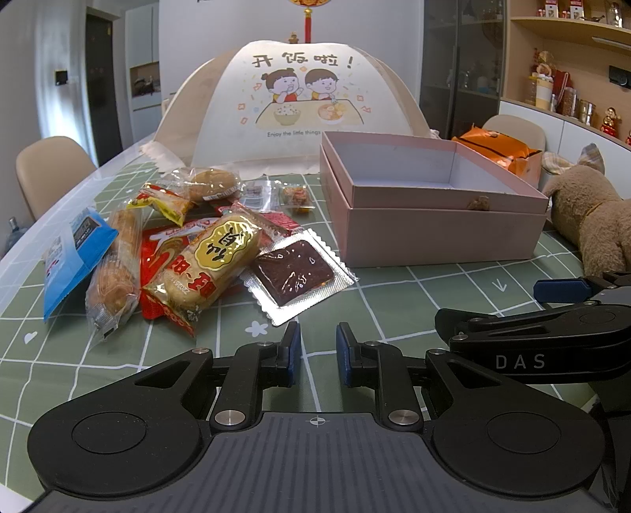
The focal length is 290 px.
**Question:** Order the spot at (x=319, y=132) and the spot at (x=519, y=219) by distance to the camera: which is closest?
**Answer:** the spot at (x=519, y=219)

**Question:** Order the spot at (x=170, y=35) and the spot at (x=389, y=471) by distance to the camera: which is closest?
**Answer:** the spot at (x=389, y=471)

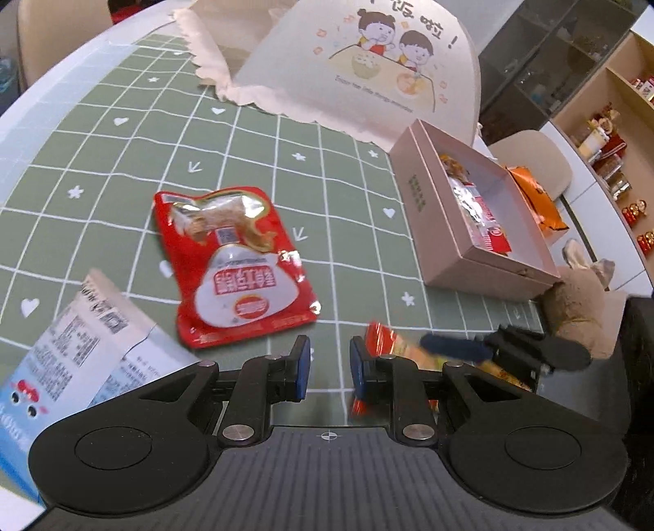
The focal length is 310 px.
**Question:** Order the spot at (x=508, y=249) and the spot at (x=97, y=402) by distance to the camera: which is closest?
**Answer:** the spot at (x=97, y=402)

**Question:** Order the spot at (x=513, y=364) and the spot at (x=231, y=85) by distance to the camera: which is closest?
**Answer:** the spot at (x=513, y=364)

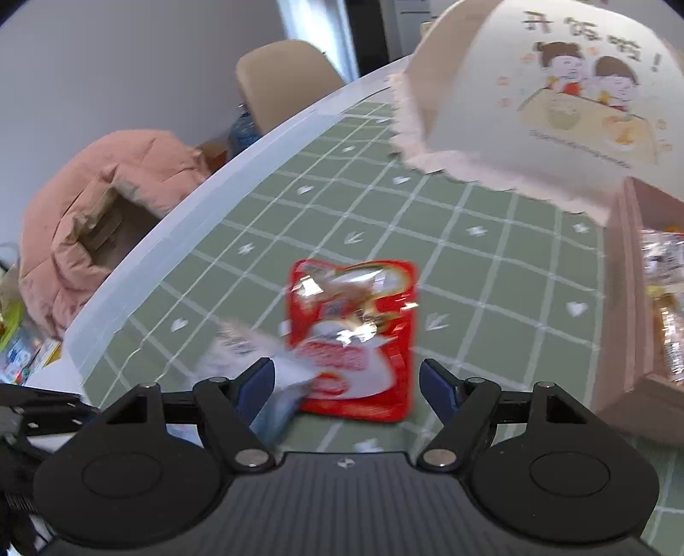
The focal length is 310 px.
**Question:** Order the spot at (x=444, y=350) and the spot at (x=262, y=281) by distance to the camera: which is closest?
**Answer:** the spot at (x=444, y=350)

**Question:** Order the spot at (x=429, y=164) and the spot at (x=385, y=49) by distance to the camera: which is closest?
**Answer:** the spot at (x=429, y=164)

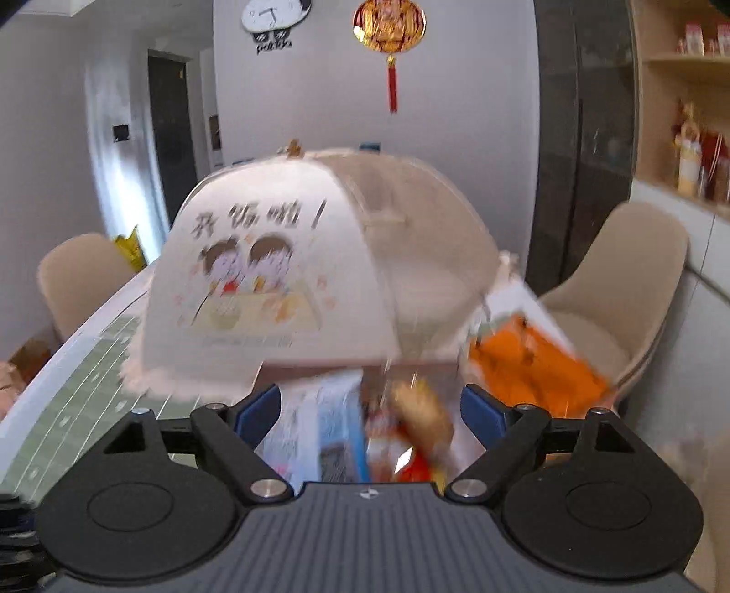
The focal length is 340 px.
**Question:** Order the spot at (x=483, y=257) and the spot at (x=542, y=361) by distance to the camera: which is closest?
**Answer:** the spot at (x=542, y=361)

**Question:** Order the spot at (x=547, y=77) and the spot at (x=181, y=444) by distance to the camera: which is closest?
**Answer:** the spot at (x=181, y=444)

